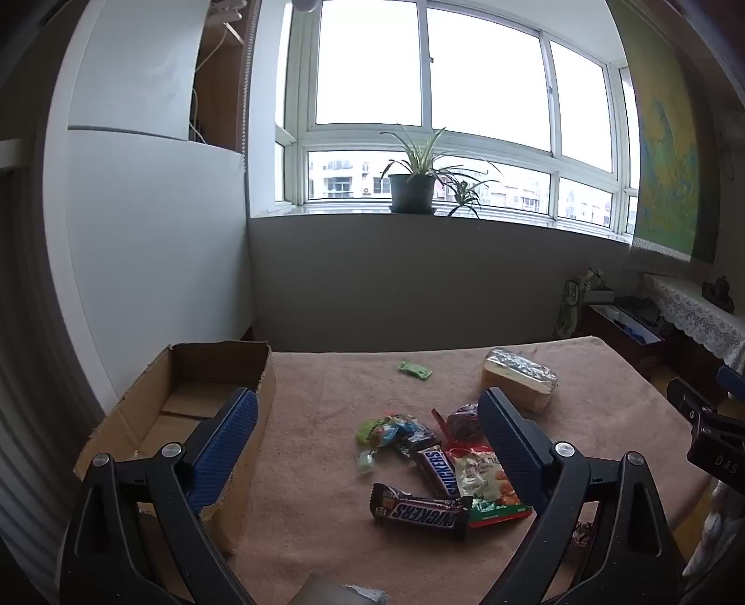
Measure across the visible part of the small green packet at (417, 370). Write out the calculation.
Real size ≈ 5.0 cm
Edges: (399, 364), (430, 376)
Apparent size = √((430 − 399)² + (376 − 364)²) = 33 px
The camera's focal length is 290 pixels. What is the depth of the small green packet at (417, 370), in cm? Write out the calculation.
Distance = focal length × real size ÷ apparent size = 290 × 5.0 ÷ 33 = 43.9 cm
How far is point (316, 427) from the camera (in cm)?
30.9
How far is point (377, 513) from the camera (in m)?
0.199
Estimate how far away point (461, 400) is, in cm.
35.2
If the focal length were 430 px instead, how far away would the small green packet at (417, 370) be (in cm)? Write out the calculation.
Distance = focal length × real size ÷ apparent size = 430 × 5.0 ÷ 33 = 65.2 cm
